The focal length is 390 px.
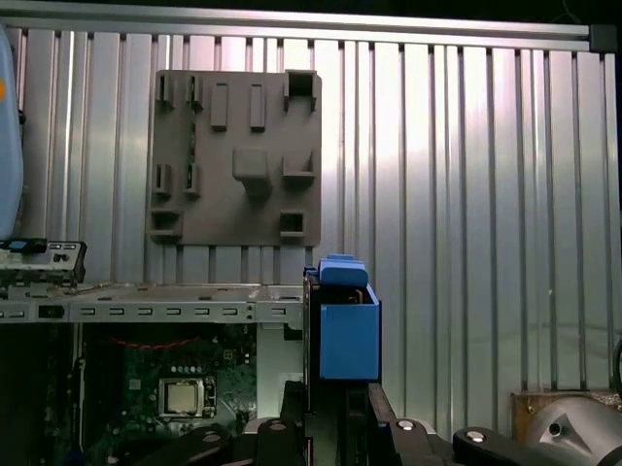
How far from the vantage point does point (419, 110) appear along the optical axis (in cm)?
49.9

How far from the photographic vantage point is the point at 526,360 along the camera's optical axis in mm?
491

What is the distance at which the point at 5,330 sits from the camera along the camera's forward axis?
1.226 ft

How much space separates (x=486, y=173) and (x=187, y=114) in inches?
15.29

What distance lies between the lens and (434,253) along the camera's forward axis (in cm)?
49.1

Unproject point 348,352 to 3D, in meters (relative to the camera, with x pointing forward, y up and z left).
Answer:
(0.126, -0.038, -0.012)

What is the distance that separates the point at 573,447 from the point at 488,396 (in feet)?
0.317

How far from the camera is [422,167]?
49.6cm

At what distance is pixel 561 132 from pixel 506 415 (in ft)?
1.243

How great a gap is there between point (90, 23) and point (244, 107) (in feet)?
0.733

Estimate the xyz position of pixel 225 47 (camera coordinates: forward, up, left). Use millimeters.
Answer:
(486, 243, 109)

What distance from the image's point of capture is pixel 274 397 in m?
0.315

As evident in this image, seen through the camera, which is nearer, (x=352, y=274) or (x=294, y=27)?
(x=352, y=274)

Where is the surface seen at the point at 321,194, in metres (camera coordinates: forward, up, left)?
(0.481, 0.054, -0.012)

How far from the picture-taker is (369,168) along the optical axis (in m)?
0.492

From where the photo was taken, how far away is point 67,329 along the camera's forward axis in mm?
439

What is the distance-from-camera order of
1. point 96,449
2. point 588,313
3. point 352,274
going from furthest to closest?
point 588,313 → point 96,449 → point 352,274

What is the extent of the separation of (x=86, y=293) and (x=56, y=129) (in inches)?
9.70

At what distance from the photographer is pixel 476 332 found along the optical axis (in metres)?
0.490

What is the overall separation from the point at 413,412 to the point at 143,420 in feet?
1.069

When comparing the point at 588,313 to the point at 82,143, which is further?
the point at 588,313

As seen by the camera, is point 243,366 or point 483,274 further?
point 483,274

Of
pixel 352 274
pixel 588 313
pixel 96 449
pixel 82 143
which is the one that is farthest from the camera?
pixel 588 313
